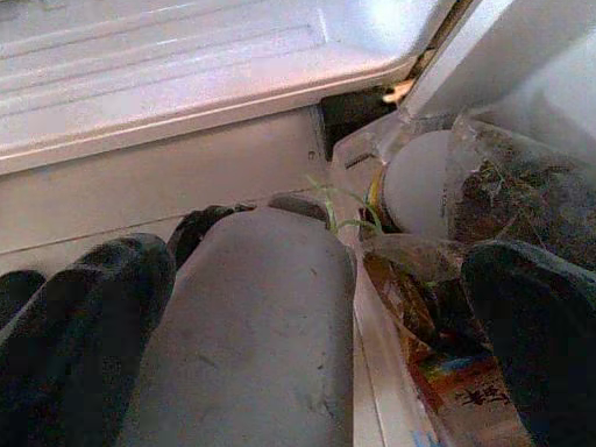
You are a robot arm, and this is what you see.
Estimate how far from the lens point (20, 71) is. Roughly 41 cm
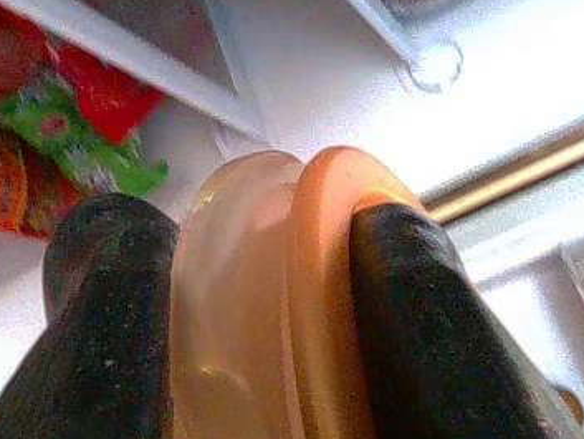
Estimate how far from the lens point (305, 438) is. Roughly 7 cm
